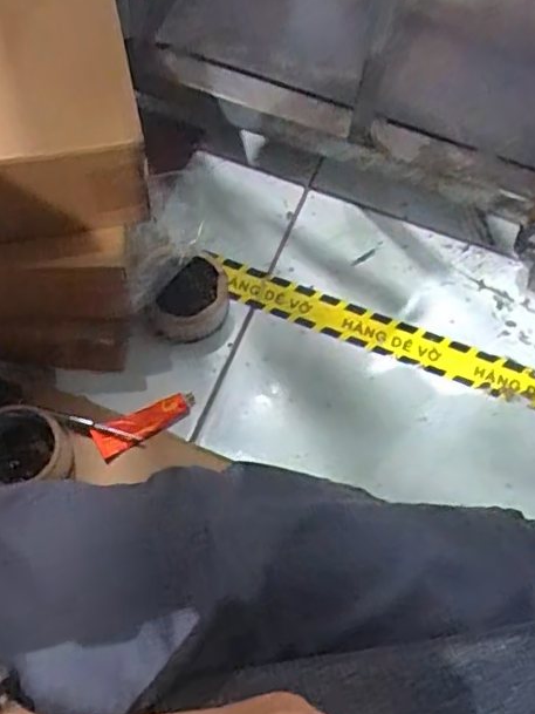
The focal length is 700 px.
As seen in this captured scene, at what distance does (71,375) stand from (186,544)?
42.6 centimetres

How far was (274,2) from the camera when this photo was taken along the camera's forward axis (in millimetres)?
845

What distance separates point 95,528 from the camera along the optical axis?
1.125ft

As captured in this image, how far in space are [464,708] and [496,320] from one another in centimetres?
58.6

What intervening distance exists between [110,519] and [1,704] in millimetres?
157

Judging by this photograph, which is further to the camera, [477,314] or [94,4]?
[477,314]

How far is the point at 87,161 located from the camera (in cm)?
50.7

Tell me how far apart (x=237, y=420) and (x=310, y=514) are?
0.972 ft

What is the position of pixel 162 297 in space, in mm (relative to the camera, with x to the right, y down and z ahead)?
(-107, -60, 707)

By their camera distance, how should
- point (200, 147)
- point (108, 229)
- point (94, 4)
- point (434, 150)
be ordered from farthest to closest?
point (200, 147) → point (434, 150) → point (108, 229) → point (94, 4)

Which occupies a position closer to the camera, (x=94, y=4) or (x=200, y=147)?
(x=94, y=4)

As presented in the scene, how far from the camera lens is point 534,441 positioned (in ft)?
2.415

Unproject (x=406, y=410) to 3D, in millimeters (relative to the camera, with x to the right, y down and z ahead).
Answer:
(145, 57, 737)

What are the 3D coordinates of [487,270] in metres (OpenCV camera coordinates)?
(0.248, -0.097, 0.808)

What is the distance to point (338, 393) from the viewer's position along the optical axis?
74.8 cm

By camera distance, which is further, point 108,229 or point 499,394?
point 499,394

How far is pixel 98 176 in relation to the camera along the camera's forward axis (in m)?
0.526

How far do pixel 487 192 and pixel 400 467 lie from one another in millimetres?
311

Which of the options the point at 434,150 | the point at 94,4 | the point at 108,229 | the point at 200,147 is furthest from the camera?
the point at 200,147

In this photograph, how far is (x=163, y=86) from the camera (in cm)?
79.4

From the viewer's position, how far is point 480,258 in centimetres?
81.6

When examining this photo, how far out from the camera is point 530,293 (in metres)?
0.792

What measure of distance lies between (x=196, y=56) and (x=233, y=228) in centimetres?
20.4
